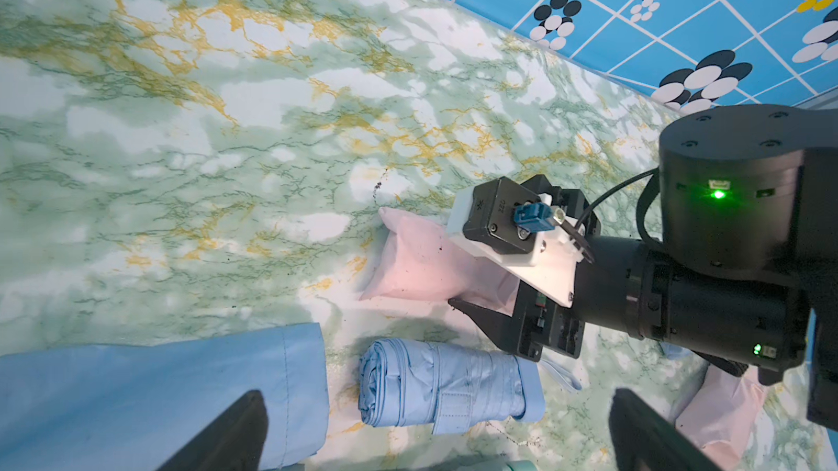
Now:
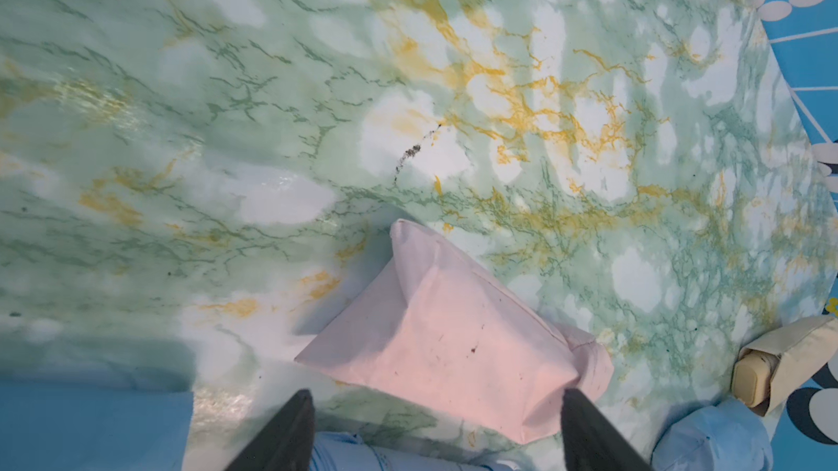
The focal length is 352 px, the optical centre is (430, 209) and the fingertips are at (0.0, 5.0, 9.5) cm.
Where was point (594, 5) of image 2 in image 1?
[440, 88]
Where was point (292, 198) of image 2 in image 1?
[329, 224]
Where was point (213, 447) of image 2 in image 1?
[336, 364]
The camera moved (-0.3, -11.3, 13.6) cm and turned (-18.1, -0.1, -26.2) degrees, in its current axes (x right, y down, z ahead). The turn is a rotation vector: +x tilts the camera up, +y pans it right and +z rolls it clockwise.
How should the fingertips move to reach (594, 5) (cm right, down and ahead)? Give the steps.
Match in image 1: (440, 88)
Lens distortion: small, but non-square pixels can throw off triangulation
Depth ≈ 21.3 cm
Right of the camera ≈ 9.9 cm
Down from the camera ≈ -11.6 cm
Offset = (right, down, depth) - fingertips = (9.9, -11.6, 21.3) - (0.0, 5.0, 9.5) = (9.9, -16.6, 11.8) cm
Between the fingers? no
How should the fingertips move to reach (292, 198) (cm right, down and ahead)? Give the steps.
Match in image 1: (329, 224)
Lens distortion: small
Corrected for the turn = (329, 224) rotated by (18.1, 0.1, 26.2) degrees = (354, 64)
Parallax in y = 64 - 198 = -134 px
Pixels from centre = 64 - 209 = -145 px
Depth = (focal length × move down - pixels from centre × move ahead) / parallax = (352 × (-11.3) - (-145) × 13.6) / (-134) = (-3977.6 - (-1972)) / (-134) = -2005.6 / (-134) = 15.0 cm
Right of the camera = (x - centre x) × depth / focal length = (292 - 430) × 15.0 / 352 = -5.9 cm
Down from the camera = (y - centre y) × depth / focal length = (198 - 209) × 15.0 / 352 = -0.5 cm
Offset = (right, down, depth) - fingertips = (-5.9, -0.5, 15.0) - (0.0, 5.0, 9.5) = (-5.9, -5.5, 5.5) cm
Between the fingers? no
